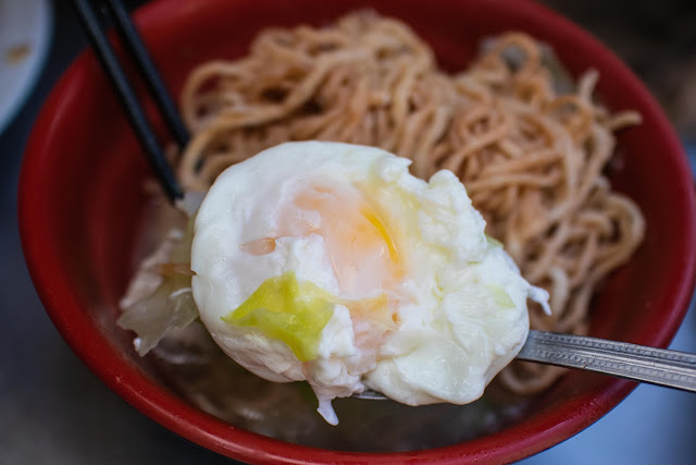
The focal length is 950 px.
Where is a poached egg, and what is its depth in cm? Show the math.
Position in the image: (355, 276)
Endpoints: (195, 223), (524, 334)
Span in pixels = √((524 − 195)² + (334 − 223)²) = 347 px
Real span ≈ 8.0 cm
Depth = focal length × real span / span in pixels = 950 × 8.0 / 347 = 21.9 cm
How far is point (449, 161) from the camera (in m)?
0.273
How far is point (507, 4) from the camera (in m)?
0.305
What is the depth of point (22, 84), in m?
0.295
